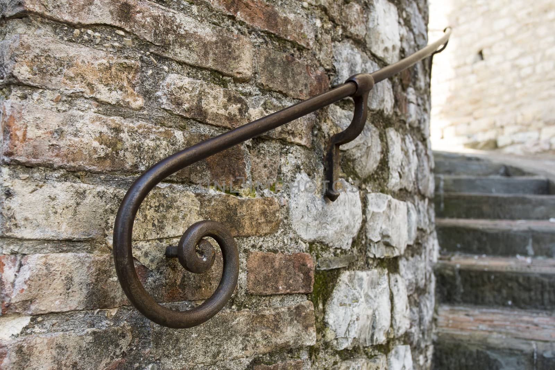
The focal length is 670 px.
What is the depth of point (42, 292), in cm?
130.3
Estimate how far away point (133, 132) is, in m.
1.426
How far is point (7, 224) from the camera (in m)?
1.288
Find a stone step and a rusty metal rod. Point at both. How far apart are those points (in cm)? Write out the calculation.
Stone step: pixel (492, 185), depth: about 390.2 cm
Rusty metal rod: pixel (196, 232), depth: about 137.6 cm
Offset across the image: about 141.5 cm
Depth offset = 390.2 - 137.6 = 252.6 cm
Straight-line distance = sqrt(offset across the image^2 + depth offset^2) = sqrt(141.5^2 + 252.6^2) = 289.5 cm
